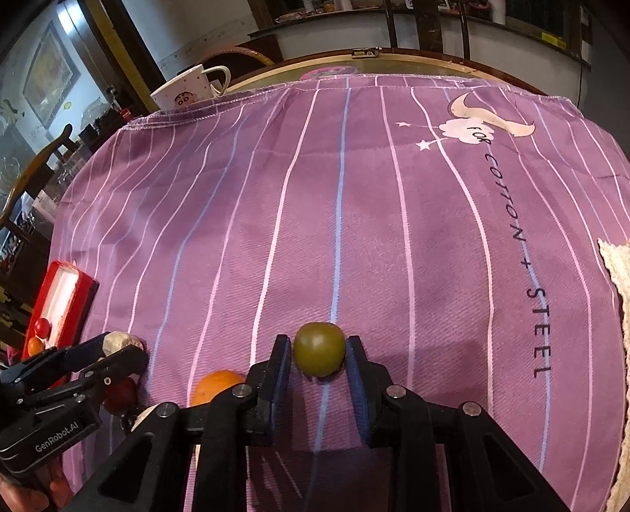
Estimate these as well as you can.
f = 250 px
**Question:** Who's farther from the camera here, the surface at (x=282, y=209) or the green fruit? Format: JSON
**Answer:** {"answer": "surface at (x=282, y=209)"}

